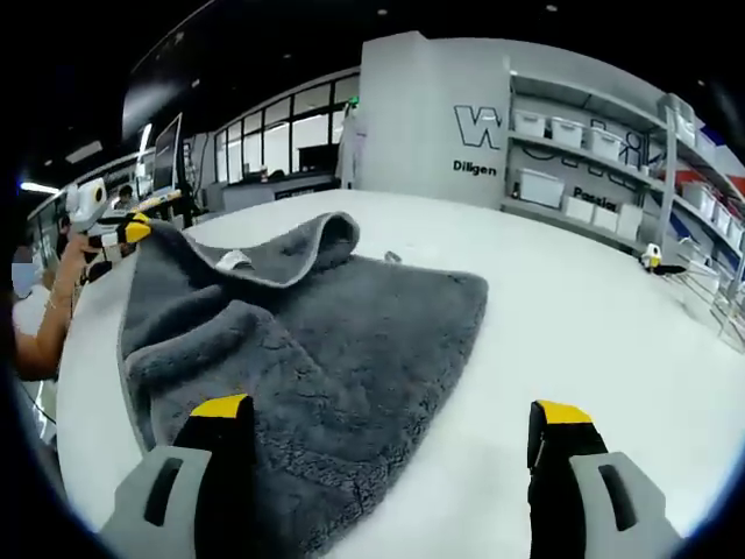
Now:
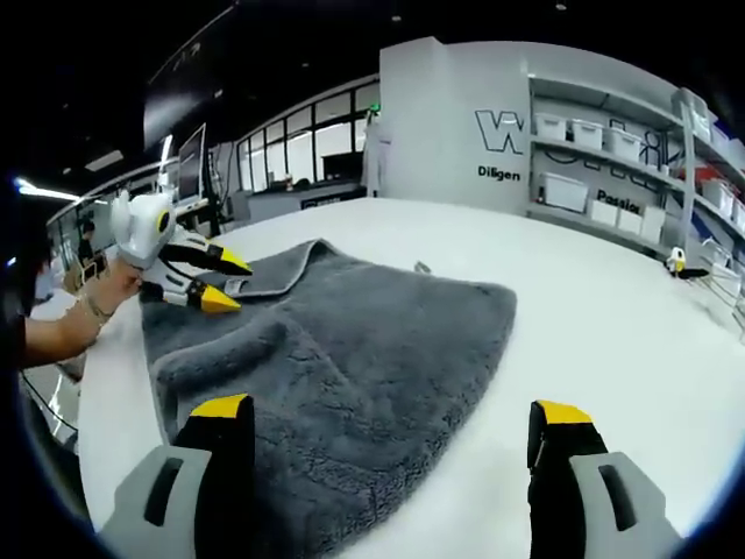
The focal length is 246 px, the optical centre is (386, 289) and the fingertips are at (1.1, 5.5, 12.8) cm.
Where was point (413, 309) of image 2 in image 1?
[385, 297]
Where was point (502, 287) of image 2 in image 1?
[473, 275]
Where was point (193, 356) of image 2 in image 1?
[164, 351]
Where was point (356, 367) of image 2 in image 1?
[329, 355]
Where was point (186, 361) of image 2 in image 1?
[158, 356]
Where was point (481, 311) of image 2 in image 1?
[453, 298]
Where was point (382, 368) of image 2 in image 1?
[355, 356]
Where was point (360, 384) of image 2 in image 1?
[333, 373]
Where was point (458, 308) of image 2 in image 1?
[430, 295]
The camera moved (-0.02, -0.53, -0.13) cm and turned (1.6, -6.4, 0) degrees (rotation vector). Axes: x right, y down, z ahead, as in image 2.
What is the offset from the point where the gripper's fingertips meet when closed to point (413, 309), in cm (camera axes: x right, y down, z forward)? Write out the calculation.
Match in image 1: (385, 297)
Lens distortion: small
With the camera's turn undone = (385, 297) rotated by (-1.6, 6.4, 0) degrees = (413, 304)
Shift in y = 304 - 309 = -5 px, too small to triangulate
Depth ≈ 25.4 cm
Right of the camera = (x - centre x) * depth / focal length = (413 - 386) * 25.4 / 246 = 2.8 cm
Down from the camera = (y - centre y) * depth / focal length = (309 - 289) * 25.4 / 246 = 2.1 cm
Offset = (right, down, depth) - fingertips = (2.8, 2.1, 25.4) - (1.1, 5.5, 12.8) = (1.7, -3.4, 12.6) cm
Between the fingers? no
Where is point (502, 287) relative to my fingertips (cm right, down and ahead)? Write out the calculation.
Match in image 1: (473, 275)
Lens distortion: small
With the camera's turn undone = (473, 275) rotated by (-1.6, 6.4, 0) degrees = (505, 281)
Shift in y = 281 - 287 = -6 px, too small to triangulate
Depth ≈ 26.3 cm
Right of the camera ≈ 13.4 cm
Down from the camera ≈ -0.3 cm
Offset = (right, down, depth) - fingertips = (13.4, -0.3, 26.3) - (1.1, 5.5, 12.8) = (12.3, -5.8, 13.5) cm
Between the fingers? no
